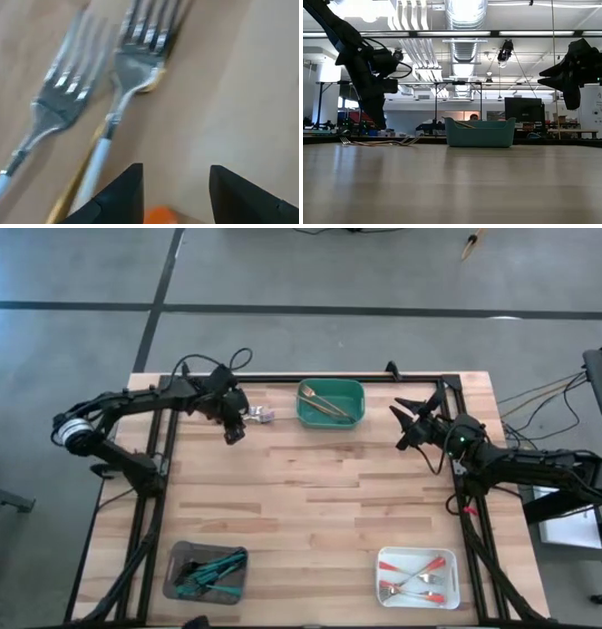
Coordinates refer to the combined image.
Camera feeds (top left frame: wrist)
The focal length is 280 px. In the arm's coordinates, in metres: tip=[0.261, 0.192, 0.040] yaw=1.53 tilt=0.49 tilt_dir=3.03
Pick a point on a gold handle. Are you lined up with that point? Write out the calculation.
Gold handle: at (68, 195)
Going straight down, the gripper lands at: (167, 173)
Offset right in the image ≈ -0.054 m
Offset up in the image ≈ -0.012 m
Image right, in the arm's axes = (cos(yaw), sin(yaw)) = (cos(1.53), sin(1.53)) = (0.041, 0.999)
Image up, in the arm's axes = (-sin(yaw), cos(yaw)) = (-0.999, 0.041)
Move = offset right × image right + offset up × image up = -0.054 × (0.041, 0.999) + (-0.012) × (-0.999, 0.041) = (0.010, -0.054) m
New position = tip + move = (0.261, 0.192) + (0.010, -0.054) = (0.271, 0.138) m
Distance to move = √(0.010² + (-0.054)²) = 0.055 m
Lined up (within 0.02 m)? 0.055 ≥ 0.02, so no
